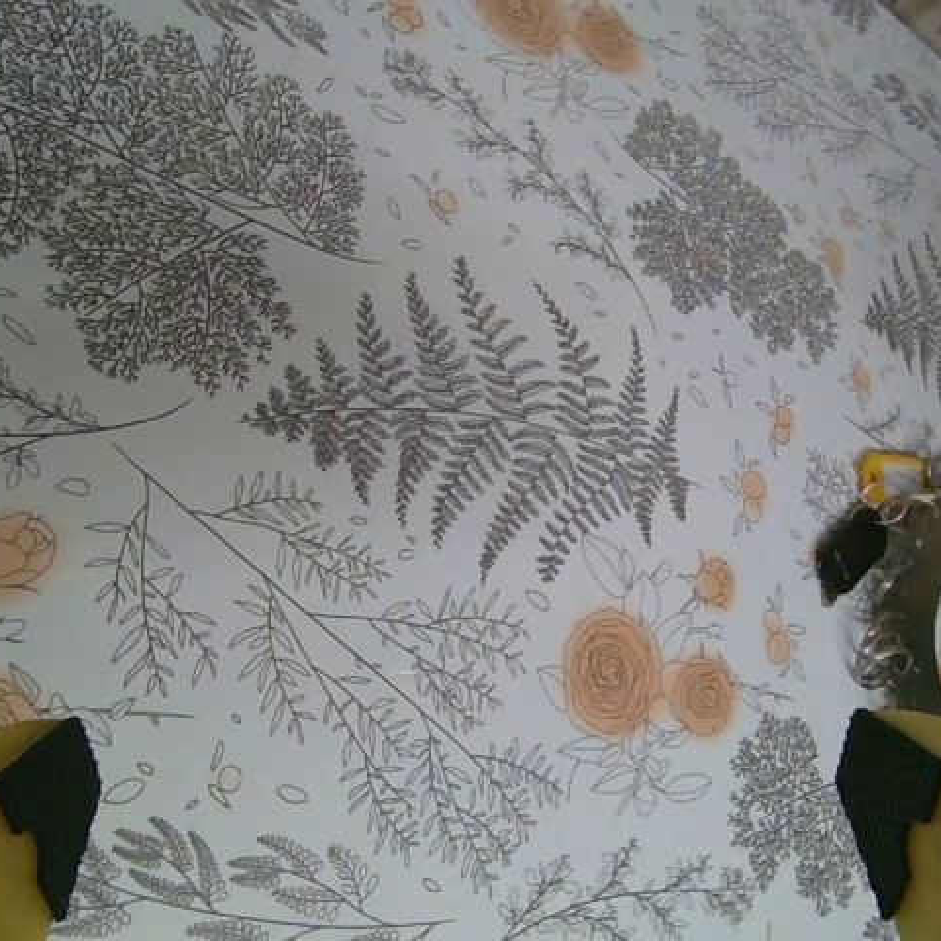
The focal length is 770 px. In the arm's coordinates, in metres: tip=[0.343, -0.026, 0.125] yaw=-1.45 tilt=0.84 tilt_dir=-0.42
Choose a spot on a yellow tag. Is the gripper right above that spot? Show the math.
Yellow tag: pixel (894, 469)
Spot straight below the gripper: (241, 708)
Gap right in the picture ≈ 0.284 m
Gap up in the picture ≈ 0.091 m
Picture right, in the arm's axes = (cos(yaw), sin(yaw)) = (cos(-1.45), sin(-1.45)) = (0.121, -0.993)
Picture up, in the arm's axes = (-sin(yaw), cos(yaw)) = (0.993, 0.121)
Move = gap right × picture right + gap up × picture up = 0.284 × (0.121, -0.993) + 0.091 × (0.993, 0.121) = (0.125, -0.271) m
New position = tip + move = (0.343, -0.026) + (0.125, -0.271) = (0.468, -0.297) m
Length of the move = √(0.125² + (-0.271)²) = 0.298 m
Lined up (within 0.02 m)? 0.298 ≥ 0.02, so no
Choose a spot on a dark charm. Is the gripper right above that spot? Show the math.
Dark charm: pixel (841, 559)
Spot straight below the gripper: (241, 708)
Gap right in the picture ≈ 0.239 m
Gap up in the picture ≈ 0.049 m
Picture right, in the arm's axes = (cos(yaw), sin(yaw)) = (cos(-1.45), sin(-1.45)) = (0.121, -0.993)
Picture up, in the arm's axes = (-sin(yaw), cos(yaw)) = (0.993, 0.121)
Move = gap right × picture right + gap up × picture up = 0.239 × (0.121, -0.993) + 0.049 × (0.993, 0.121) = (0.078, -0.231) m
New position = tip + move = (0.343, -0.026) + (0.078, -0.231) = (0.421, -0.257) m
Length of the move = √(0.078² + (-0.231)²) = 0.244 m
Lined up (within 0.02 m)? 0.244 ≥ 0.02, so no
